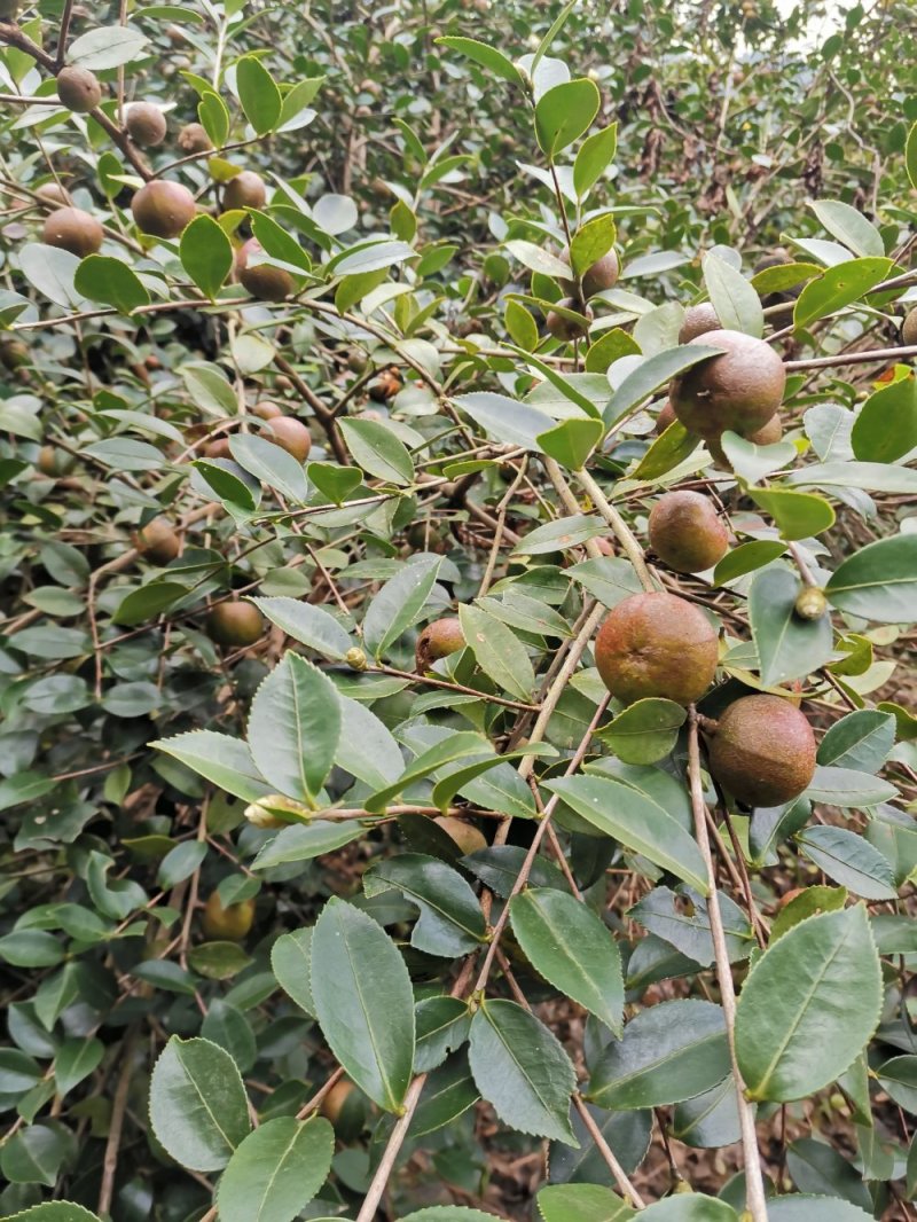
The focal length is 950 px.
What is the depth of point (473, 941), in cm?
28.4
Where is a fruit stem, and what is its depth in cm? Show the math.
Pixel: (619, 530)
Opposite edges: (581, 469), (656, 589)
Size in the image = √((656 − 581)² + (589 − 469)²) = 142 px
Actual size ≈ 4.4 cm
Distance = focal length × actual size ÷ size in the image = 950 × 4.4 ÷ 142 = 29.4 cm
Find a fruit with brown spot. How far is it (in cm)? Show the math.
Pixel: (657, 649)
Opposite edges: (596, 643), (718, 656)
Size in the image = √((718 − 596)² + (656 − 643)²) = 123 px
Actual size ≈ 3.5 cm
Distance = focal length × actual size ÷ size in the image = 950 × 3.5 ÷ 123 = 27.0 cm
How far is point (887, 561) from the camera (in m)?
0.256
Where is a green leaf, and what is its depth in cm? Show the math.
Pixel: (363, 1001)
Opposite edges: (336, 901), (392, 1111)
Size in the image = √((392 − 336)² + (1111 − 901)²) = 217 px
Actual size ≈ 5.7 cm
Distance = focal length × actual size ÷ size in the image = 950 × 5.7 ÷ 217 = 25.0 cm
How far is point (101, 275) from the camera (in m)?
0.412
